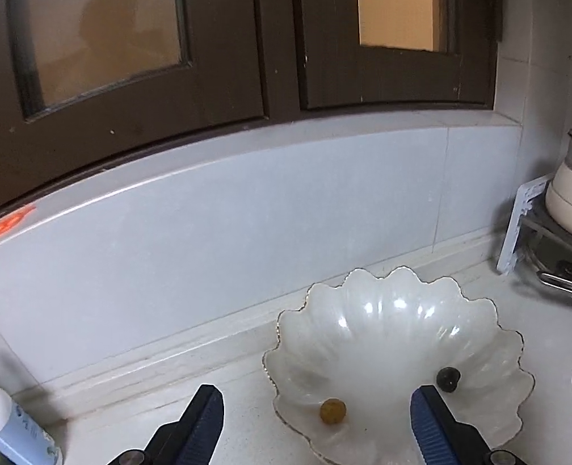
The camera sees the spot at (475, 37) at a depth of 0.433 m.
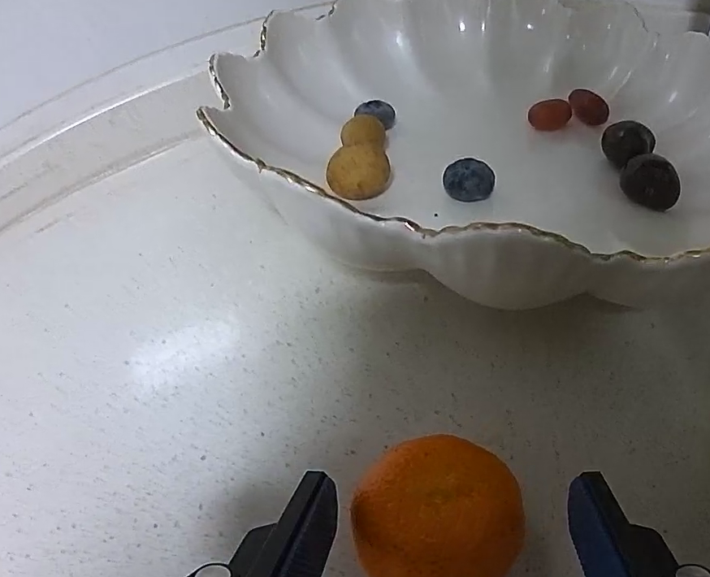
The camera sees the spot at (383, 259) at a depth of 0.157 m.
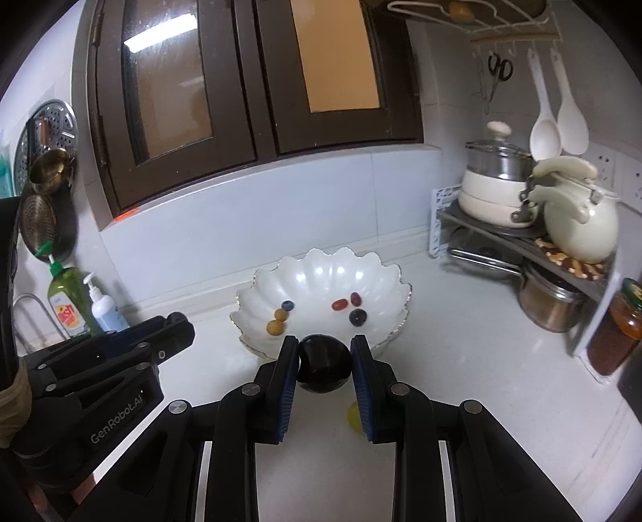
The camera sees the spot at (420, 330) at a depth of 0.373 m.
